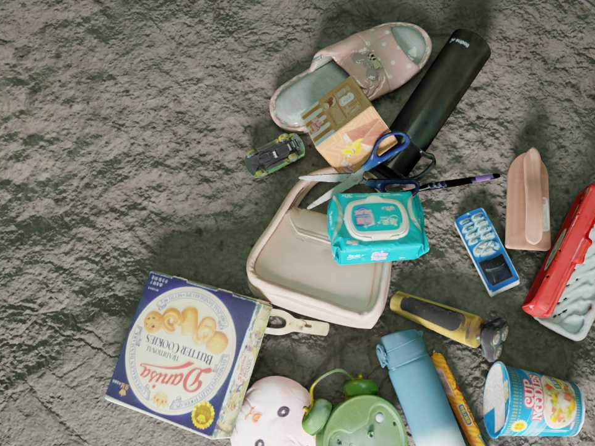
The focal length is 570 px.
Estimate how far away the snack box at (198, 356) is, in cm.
76.1
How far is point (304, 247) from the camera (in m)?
0.761
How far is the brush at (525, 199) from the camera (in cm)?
81.5
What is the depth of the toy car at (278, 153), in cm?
84.6
